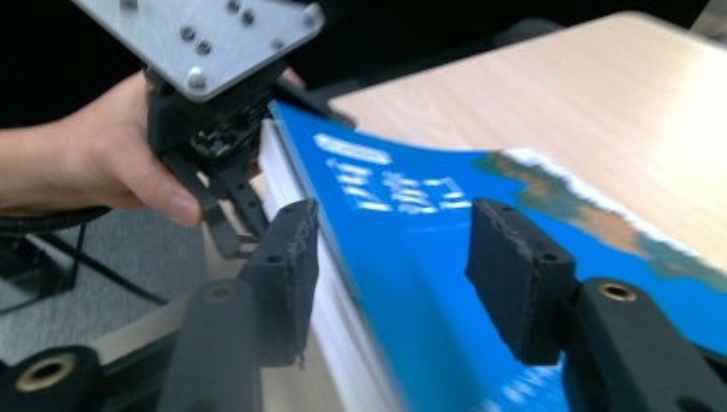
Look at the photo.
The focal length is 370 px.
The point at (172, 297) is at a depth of 104.7 cm.
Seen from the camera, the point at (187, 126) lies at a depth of 17.0 cm.
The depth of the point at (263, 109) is 18.9 cm.
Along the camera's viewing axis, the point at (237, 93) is 16.7 cm out.
